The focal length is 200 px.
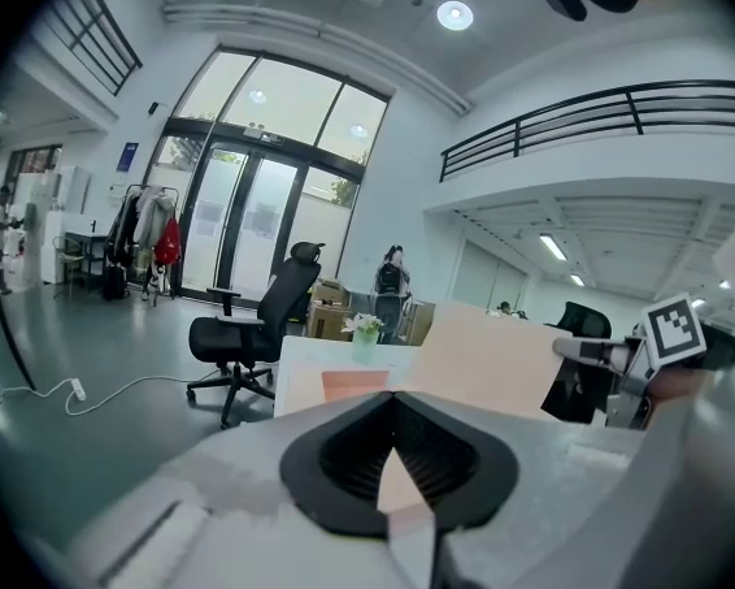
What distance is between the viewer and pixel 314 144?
8.469 feet

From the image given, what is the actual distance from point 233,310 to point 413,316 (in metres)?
2.676

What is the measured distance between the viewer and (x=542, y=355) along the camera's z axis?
0.858 feet

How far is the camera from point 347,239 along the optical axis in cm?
301.4

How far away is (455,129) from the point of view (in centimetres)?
289.0

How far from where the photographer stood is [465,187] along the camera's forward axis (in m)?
2.309

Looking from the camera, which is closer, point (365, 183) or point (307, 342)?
point (307, 342)

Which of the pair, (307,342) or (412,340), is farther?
(412,340)

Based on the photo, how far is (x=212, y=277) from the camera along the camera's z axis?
253.6cm

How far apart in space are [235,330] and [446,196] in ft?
10.093

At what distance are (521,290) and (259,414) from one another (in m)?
6.236

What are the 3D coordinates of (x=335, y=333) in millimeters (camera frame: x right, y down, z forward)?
(-385, 469, 2331)

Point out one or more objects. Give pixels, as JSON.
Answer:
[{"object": "folder", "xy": [487, 363]}]

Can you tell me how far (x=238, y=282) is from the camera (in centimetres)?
271.2

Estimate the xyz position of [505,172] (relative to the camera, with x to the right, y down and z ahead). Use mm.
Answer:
(1575, -1435, 1722)

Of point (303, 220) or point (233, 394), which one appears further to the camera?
point (303, 220)

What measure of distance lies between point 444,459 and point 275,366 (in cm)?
183.8

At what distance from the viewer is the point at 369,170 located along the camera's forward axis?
2775 millimetres
